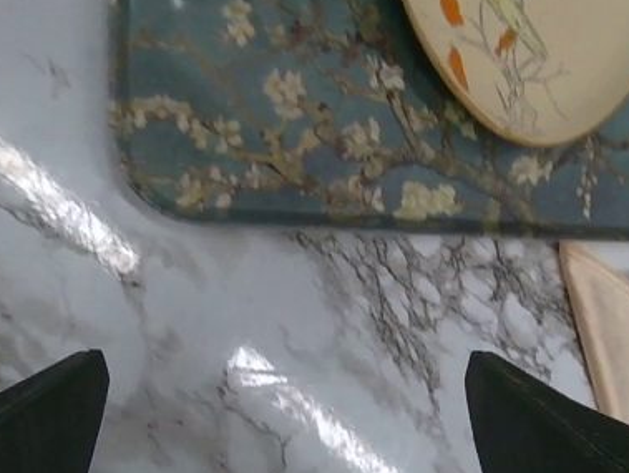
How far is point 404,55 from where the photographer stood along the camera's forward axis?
0.39 metres

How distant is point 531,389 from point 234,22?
0.28m

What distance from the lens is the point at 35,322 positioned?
305mm

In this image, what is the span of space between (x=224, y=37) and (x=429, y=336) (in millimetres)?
207

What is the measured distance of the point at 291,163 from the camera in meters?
0.36

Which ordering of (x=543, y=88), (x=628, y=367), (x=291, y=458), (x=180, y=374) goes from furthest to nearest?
(x=628, y=367) > (x=543, y=88) > (x=291, y=458) > (x=180, y=374)

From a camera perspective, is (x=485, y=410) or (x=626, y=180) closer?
(x=485, y=410)

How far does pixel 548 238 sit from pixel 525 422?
327mm

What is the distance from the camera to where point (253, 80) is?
35.2cm

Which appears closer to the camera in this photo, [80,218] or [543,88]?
[80,218]

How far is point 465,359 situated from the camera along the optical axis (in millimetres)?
403

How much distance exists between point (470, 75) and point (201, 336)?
0.22 meters

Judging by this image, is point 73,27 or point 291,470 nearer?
point 73,27

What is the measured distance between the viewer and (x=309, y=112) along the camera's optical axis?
14.33 inches

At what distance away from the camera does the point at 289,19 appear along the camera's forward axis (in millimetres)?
362

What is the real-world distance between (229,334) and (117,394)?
0.07 m

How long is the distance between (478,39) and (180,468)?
29.9 cm

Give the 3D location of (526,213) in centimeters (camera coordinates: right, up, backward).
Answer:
(13.8, 1.5, -42.4)

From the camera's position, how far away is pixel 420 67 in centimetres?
39.4

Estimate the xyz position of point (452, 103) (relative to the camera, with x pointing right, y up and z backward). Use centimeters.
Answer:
(8.4, 8.0, -40.1)

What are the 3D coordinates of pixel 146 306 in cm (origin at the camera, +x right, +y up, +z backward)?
(-8.5, -3.5, -32.7)

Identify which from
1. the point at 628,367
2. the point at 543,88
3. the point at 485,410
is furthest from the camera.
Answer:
the point at 628,367

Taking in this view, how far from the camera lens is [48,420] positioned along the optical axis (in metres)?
0.12
